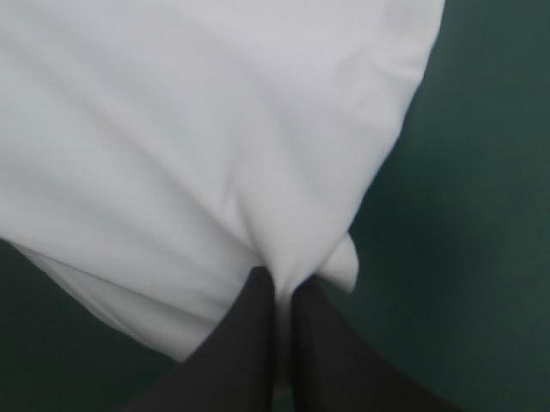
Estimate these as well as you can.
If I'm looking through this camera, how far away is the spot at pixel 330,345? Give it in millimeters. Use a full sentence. Along the camera's viewing axis, the spot at pixel 330,345 is 79 mm out.
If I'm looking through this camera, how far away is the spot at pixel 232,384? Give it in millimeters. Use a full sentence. Along the camera's viewing axis, the spot at pixel 232,384 is 66 mm out.
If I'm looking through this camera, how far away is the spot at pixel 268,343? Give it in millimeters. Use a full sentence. Along the camera's viewing axis, the spot at pixel 268,343 is 89 mm out.
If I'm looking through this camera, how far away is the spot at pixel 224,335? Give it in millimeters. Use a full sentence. Along the camera's viewing axis, the spot at pixel 224,335 is 83 mm out.
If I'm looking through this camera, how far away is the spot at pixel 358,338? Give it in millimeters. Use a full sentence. Along the camera's viewing axis, the spot at pixel 358,338 is 82 mm out.
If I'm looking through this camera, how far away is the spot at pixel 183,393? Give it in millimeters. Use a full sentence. Along the camera's viewing axis, the spot at pixel 183,393 is 63 mm out.
